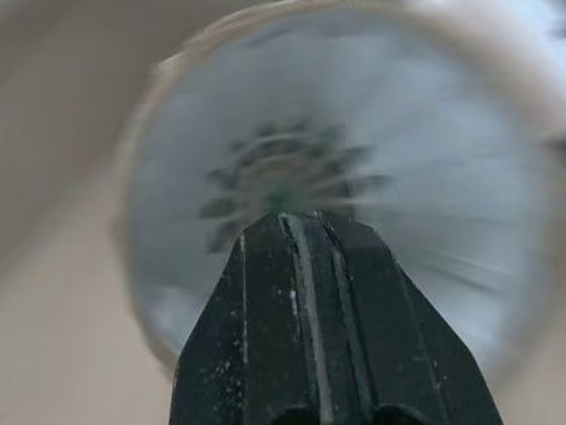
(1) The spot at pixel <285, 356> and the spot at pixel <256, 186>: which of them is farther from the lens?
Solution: The spot at pixel <256, 186> is the more distant one.
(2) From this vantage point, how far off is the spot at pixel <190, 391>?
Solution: Somewhere near 6.0 cm.
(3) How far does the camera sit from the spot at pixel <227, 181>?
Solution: I'd estimate 12.6 cm.
